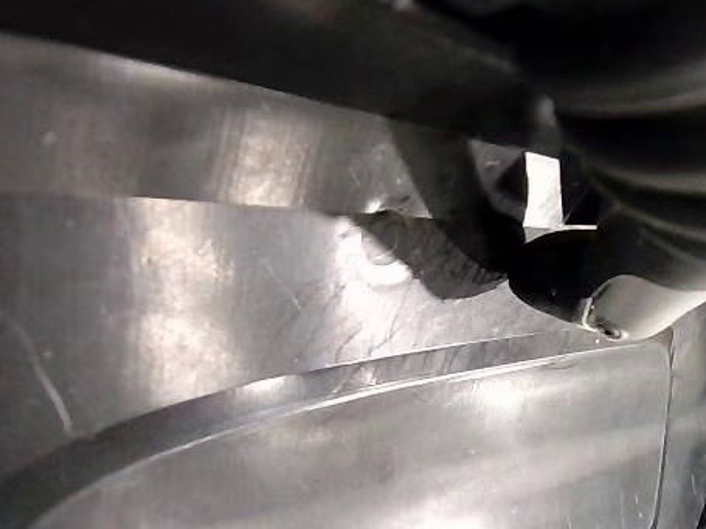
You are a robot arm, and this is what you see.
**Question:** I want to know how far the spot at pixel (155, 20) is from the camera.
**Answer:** 7.0 cm

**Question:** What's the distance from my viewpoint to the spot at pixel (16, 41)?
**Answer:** 7.0 cm

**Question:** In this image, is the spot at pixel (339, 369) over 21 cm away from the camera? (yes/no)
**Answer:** No

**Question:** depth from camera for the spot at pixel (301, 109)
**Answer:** 8.6 cm

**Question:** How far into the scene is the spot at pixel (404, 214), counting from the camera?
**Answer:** 9.8 cm

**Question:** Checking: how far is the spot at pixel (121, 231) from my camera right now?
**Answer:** 7.9 cm

